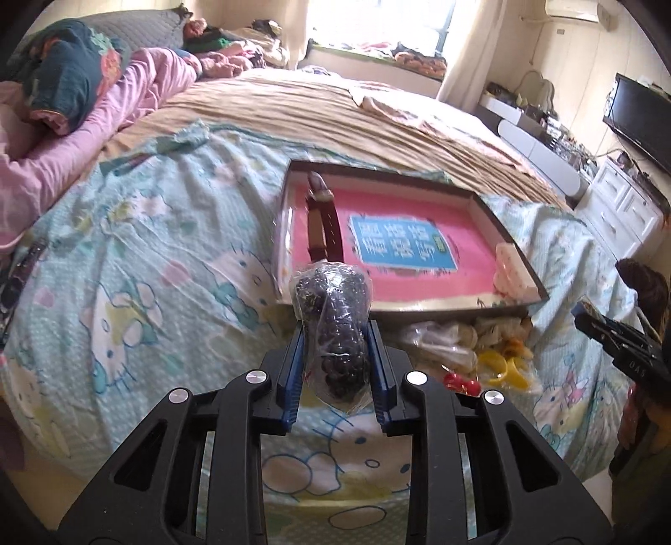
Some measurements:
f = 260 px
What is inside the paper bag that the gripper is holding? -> The bag is clear plastic rather than paper, and it holds a bunch of small, dark, rounded items.
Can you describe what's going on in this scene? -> A black gripper is holding a clear plastic bag of small dark items over a bed with a pale blue cartoon-print sheet. Behind the bag is a shallow box with a pink interior, with more small plastic bags beside it. The room also has a bright window, a wall-mounted screen and white furniture, and another handheld gripper is partly visible at the right.
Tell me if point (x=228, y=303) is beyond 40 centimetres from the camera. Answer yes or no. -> No
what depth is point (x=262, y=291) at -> Estimated at 21.6 centimetres.
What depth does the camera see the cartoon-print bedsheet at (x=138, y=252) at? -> 21.0 centimetres from the camera.
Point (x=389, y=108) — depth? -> Maybe 73.6 centimetres.
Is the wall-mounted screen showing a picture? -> No, it looks dark.
